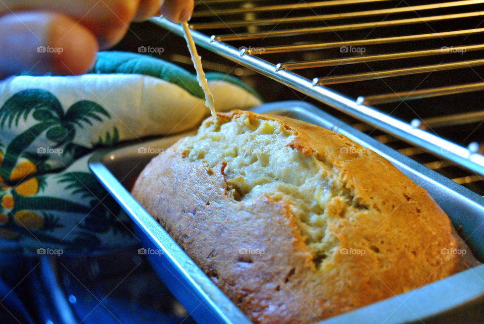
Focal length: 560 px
**Question:** Do you know how wide the baked bread loaf is?
A. 0.074 meters B. 0.053 meters C. 0.105 meters D. 0.148 meters
**Answer:** C

**Question:** Where along the depth axis is the baked bread loaf, counting from the camera?
A. 0.285 meters B. 0.480 meters
**Answer:** A

